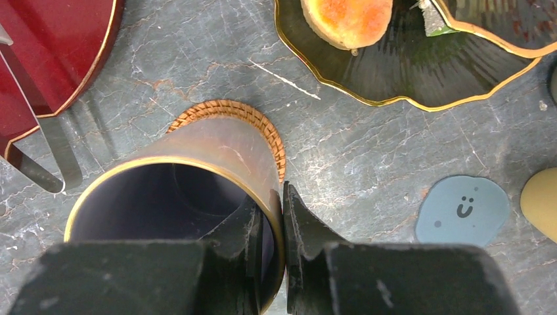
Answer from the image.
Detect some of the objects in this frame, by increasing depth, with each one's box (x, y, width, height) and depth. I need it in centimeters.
1. dark green plate: [432, 0, 125, 58]; 10.8 cm
2. round orange pastry: [301, 0, 92, 50]; 18.5 cm
3. metal tongs: [0, 25, 83, 168]; 20.3 cm
4. dark green plate: [275, 0, 265, 112]; 22.5 cm
5. red plate: [0, 0, 124, 165]; 22.5 cm
6. woven rattan coaster: [167, 100, 119, 83]; 23.7 cm
7. blue smiley coaster: [416, 176, 95, 71]; 26.6 cm

